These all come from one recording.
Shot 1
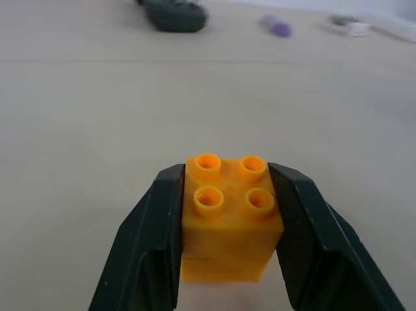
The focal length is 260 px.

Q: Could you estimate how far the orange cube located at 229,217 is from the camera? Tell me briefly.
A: The orange cube located at 229,217 sits about 77mm away.
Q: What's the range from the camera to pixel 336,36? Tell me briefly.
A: Its depth is about 475mm.
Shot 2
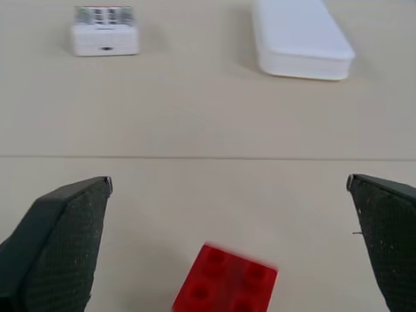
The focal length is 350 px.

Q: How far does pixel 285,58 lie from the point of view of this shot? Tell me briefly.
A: Roughly 328mm from the viewpoint.
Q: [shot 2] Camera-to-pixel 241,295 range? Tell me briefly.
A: Roughly 126mm.
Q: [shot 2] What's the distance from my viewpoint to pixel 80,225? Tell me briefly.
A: Roughly 80mm from the viewpoint.
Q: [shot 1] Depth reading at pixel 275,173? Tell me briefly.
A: It's roughly 88mm from the lens.
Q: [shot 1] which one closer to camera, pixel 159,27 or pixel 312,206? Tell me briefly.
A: Pixel 312,206 is nearer the lens.
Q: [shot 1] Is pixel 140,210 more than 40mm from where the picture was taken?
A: Yes.
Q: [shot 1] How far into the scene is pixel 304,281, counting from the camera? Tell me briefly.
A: 65mm.
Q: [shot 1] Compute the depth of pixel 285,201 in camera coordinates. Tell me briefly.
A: The depth is 77mm.
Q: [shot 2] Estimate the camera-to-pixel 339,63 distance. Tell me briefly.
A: Somewhere near 329mm.
